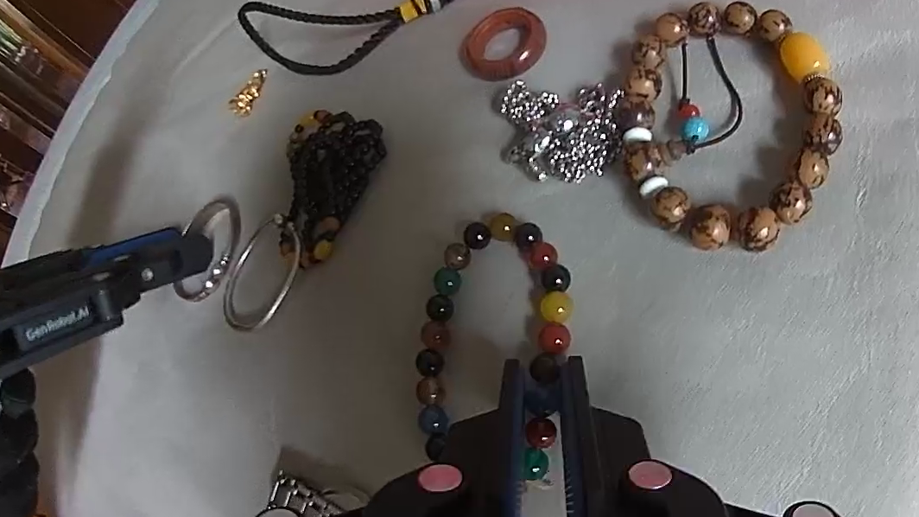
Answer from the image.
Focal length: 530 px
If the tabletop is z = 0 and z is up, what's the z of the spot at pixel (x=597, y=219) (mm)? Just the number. 0
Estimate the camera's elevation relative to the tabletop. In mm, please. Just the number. 126
